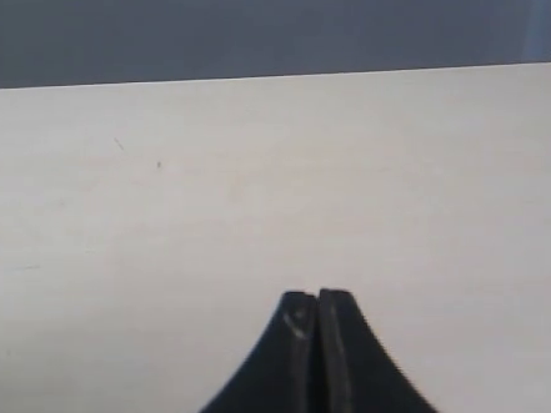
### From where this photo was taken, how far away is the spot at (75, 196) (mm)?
It's 471 mm away.

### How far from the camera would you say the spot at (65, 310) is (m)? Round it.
The spot at (65, 310) sits about 0.37 m away.

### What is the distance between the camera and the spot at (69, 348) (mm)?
350 mm or so.

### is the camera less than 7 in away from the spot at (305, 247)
No

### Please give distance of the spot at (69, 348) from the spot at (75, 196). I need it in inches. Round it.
It comes to 6 in.

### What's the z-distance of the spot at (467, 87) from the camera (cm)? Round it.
It's roughly 59 cm from the lens.

